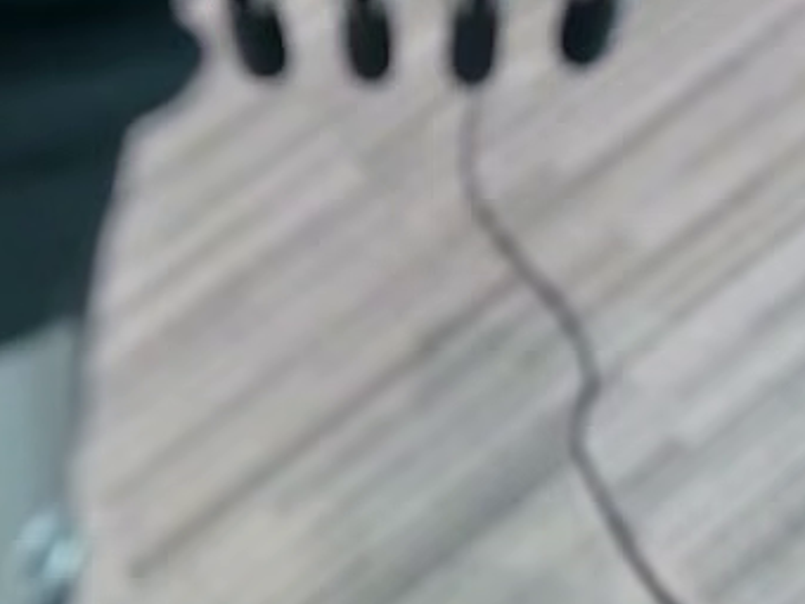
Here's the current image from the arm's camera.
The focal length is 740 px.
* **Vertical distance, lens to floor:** 62.0 cm
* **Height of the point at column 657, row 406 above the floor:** 0.0 cm
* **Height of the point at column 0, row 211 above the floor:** 54.0 cm
